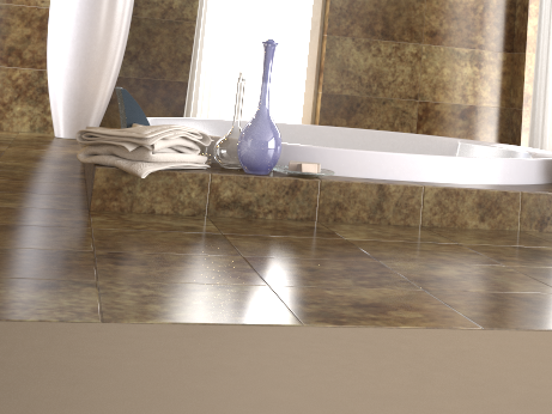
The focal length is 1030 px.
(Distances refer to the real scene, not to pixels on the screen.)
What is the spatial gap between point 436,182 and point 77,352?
200 cm

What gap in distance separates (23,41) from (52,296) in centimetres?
440

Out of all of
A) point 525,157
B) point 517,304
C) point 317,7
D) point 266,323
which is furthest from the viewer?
point 317,7

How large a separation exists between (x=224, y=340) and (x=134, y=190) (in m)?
1.44

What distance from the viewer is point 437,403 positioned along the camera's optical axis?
1.52 meters

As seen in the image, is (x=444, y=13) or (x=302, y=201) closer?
(x=302, y=201)

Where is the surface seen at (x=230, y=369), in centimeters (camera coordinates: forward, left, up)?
(162, 6, -22)

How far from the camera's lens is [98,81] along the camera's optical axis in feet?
19.3

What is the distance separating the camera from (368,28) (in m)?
6.51

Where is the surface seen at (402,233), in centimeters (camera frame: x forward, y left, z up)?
(314, -37, -8)

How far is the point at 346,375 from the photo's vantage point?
163 centimetres

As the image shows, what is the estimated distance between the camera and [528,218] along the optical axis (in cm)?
341

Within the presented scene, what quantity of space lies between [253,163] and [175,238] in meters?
0.56

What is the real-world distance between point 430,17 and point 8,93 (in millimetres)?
2588

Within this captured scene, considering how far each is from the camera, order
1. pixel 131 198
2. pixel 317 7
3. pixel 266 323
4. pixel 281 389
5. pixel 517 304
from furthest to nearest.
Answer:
pixel 317 7, pixel 131 198, pixel 517 304, pixel 266 323, pixel 281 389

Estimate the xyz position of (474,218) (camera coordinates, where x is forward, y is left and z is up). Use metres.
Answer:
(3.38, -0.63, -0.04)

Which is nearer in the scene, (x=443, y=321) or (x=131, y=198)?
(x=443, y=321)

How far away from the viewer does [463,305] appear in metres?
2.17

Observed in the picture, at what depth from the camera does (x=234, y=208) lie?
323 cm

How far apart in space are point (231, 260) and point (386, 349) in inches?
30.5

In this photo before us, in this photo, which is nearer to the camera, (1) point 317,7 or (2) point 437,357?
(2) point 437,357

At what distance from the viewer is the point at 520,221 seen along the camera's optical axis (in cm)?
341

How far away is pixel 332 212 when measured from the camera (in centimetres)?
329
